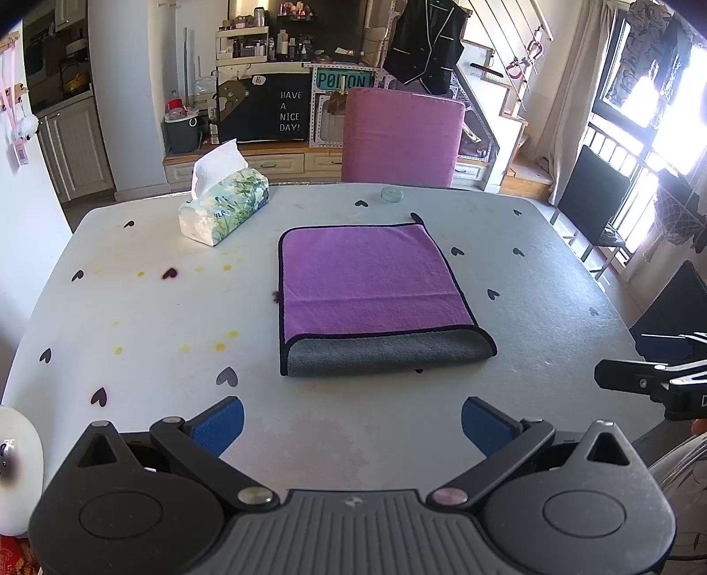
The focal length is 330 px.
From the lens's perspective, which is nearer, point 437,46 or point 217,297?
point 217,297

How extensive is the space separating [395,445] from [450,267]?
337mm

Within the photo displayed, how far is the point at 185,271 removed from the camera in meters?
0.494

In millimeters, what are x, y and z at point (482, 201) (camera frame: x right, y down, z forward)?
(333, -306, 754)

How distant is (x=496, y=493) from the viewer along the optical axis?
6.0cm

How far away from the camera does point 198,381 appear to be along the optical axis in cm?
38.0

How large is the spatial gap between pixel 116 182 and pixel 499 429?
262.7 centimetres

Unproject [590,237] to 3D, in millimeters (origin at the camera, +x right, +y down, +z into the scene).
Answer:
(1365, -482, 1484)

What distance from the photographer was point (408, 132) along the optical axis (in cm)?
173.0

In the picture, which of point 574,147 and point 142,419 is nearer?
point 142,419

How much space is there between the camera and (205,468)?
0.069m

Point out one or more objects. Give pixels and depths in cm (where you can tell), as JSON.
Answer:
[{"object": "white table", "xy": [155, 310], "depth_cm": 43.8}, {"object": "tissue box", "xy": [223, 210], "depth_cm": 51.1}, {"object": "pink chair", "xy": [402, 135], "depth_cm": 173.9}, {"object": "purple towel", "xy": [367, 274], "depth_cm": 52.5}, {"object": "small round glass lid", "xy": [392, 193]}]

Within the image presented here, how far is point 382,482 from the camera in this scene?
1.090 ft

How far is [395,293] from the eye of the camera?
0.507 metres

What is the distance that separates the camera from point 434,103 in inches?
64.07

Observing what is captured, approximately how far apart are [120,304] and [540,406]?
2.165ft

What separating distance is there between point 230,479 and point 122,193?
8.602 feet

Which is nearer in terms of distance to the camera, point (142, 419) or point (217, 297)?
point (142, 419)
